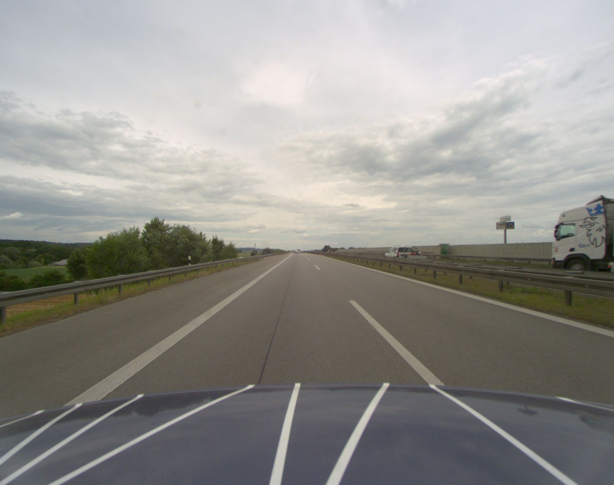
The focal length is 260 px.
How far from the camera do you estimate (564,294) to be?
5883mm

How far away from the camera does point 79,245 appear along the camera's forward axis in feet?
210

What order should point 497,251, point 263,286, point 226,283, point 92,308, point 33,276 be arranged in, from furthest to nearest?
point 33,276 → point 497,251 → point 226,283 → point 263,286 → point 92,308

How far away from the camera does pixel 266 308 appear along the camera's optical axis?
739 centimetres

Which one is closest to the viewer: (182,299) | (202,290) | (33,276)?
(182,299)

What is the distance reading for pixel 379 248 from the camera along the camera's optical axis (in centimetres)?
7425

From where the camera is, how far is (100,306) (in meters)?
7.64

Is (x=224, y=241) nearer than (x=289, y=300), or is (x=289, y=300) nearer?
(x=289, y=300)

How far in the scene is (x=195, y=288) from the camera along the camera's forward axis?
1174cm

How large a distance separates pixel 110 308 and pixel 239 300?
384 cm

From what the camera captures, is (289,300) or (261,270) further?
(261,270)

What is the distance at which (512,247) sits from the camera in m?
29.3

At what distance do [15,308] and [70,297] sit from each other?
4.82ft

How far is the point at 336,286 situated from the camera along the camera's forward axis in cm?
1104

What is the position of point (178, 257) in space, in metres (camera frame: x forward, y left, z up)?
(23.83, 11.99, -1.40)

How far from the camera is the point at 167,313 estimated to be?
7029mm

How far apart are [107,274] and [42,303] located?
525 inches

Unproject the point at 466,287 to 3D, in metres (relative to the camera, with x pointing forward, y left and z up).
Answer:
(10.06, -6.00, -1.71)

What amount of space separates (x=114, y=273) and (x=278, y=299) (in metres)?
16.3

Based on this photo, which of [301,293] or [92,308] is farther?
[301,293]

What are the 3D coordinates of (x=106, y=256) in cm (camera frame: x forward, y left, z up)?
(1768, 1395, -99)

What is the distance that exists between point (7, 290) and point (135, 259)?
74.3 metres

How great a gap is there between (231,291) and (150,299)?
292 cm
